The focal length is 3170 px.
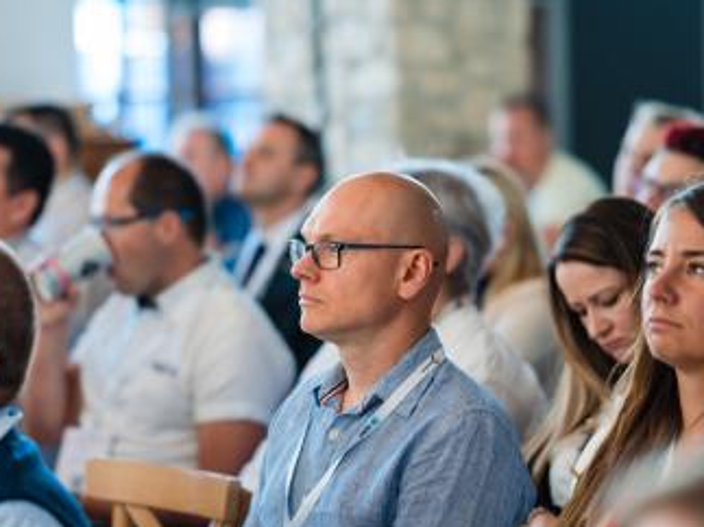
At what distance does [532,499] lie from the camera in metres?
4.56

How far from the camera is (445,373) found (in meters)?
4.64

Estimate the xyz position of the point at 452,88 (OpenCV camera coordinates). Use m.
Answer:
(0.48, -0.84, 15.24)

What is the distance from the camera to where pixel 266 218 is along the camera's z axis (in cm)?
1042

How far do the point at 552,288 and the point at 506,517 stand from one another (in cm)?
142

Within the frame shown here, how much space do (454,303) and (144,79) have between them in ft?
35.2

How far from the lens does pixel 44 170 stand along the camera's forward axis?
885cm

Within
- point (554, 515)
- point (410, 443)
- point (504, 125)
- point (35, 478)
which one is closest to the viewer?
point (35, 478)

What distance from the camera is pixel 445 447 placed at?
174 inches

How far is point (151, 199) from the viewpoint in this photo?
757 centimetres

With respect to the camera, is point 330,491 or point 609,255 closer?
point 330,491

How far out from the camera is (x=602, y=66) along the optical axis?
1666 centimetres

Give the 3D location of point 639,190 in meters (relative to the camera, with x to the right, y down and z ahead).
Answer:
(0.81, -0.21, 8.94)

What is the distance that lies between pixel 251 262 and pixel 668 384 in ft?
19.0

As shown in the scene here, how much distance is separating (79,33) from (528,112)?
13.0 feet

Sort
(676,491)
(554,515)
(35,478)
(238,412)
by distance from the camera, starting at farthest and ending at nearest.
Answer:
(238,412) → (554,515) → (35,478) → (676,491)

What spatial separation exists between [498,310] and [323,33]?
8391 millimetres

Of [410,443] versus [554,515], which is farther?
[554,515]

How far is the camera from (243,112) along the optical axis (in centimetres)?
1688

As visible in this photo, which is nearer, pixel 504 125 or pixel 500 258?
pixel 500 258

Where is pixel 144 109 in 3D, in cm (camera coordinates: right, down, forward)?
(-110, -81, 1684)

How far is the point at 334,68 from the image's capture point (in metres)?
15.4

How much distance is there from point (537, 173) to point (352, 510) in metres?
8.97
